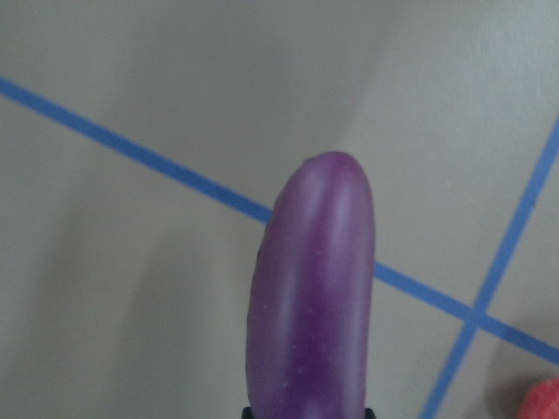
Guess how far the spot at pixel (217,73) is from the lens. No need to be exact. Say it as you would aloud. ten inches
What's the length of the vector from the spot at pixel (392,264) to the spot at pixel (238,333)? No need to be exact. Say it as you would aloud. four inches
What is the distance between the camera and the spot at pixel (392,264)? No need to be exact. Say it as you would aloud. ten inches
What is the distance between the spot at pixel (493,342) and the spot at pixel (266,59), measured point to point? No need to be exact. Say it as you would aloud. nine inches
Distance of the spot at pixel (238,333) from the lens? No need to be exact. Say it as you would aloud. ten inches
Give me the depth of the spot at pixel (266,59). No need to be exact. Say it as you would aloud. ten inches
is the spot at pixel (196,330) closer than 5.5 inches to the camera nope
